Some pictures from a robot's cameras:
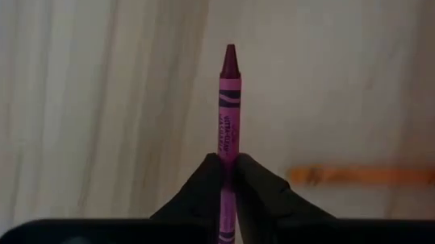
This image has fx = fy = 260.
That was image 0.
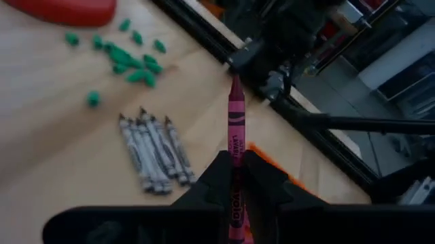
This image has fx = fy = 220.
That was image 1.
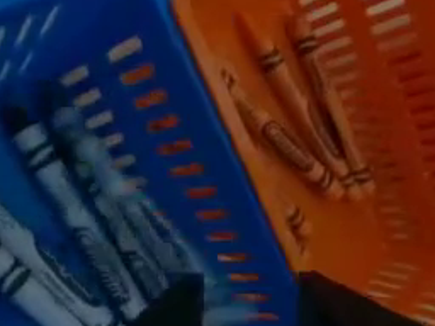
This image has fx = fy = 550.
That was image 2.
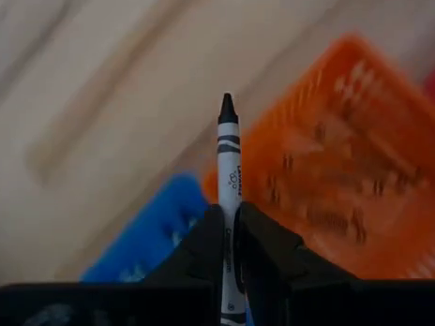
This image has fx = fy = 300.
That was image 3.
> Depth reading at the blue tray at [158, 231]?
19.1 cm.
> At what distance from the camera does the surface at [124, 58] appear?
22.5 cm.
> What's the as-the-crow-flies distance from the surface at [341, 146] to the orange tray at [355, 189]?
3.1 cm.
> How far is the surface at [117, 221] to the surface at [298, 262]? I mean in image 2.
5.9 cm.
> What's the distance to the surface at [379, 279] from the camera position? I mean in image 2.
23.8 cm.
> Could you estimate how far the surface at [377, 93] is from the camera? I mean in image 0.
13.9 cm.
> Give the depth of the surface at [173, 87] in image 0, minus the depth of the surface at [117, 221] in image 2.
-3.2 cm.
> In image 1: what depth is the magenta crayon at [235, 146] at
10.0 cm.
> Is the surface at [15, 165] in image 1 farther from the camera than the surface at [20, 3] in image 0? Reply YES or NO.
YES.
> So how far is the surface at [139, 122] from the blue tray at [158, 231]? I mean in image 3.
8.6 cm.
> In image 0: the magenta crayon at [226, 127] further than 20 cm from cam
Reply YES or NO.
NO.
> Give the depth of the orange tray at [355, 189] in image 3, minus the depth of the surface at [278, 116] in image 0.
7.0 cm.
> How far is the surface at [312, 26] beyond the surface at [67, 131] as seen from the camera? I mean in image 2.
6.1 cm.
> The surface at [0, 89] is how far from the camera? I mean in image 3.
23.8 cm.
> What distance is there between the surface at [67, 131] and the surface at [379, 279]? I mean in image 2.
14.9 cm.
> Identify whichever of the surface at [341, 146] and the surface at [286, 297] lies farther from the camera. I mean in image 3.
The surface at [341, 146].
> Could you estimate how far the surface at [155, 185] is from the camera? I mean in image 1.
21.4 cm.
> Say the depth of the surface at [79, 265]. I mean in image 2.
16.9 cm.
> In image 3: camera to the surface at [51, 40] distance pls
23.0 cm.
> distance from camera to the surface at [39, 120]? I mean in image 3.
23.7 cm.
